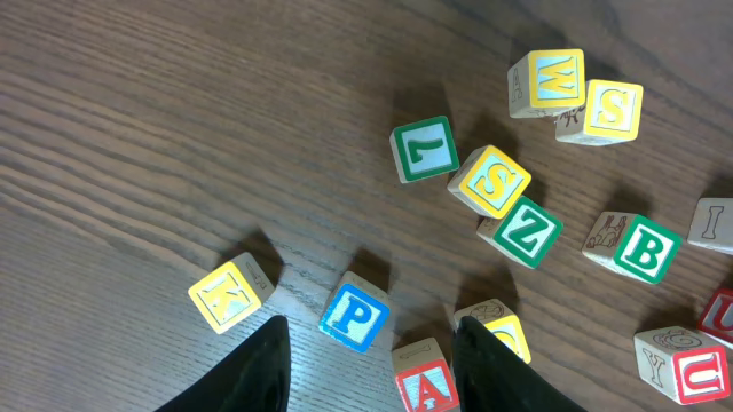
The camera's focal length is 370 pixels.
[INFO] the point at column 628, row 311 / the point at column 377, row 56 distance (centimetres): 22.5
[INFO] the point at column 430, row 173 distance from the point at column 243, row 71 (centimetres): 12.9
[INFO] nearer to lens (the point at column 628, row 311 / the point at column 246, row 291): point at column 246, row 291
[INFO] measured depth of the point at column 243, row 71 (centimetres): 22.5
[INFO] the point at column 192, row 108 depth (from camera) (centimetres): 22.5
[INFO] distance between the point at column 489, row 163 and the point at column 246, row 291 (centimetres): 14.7
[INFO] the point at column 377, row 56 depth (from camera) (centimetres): 22.5
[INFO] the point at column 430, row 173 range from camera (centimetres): 19.8
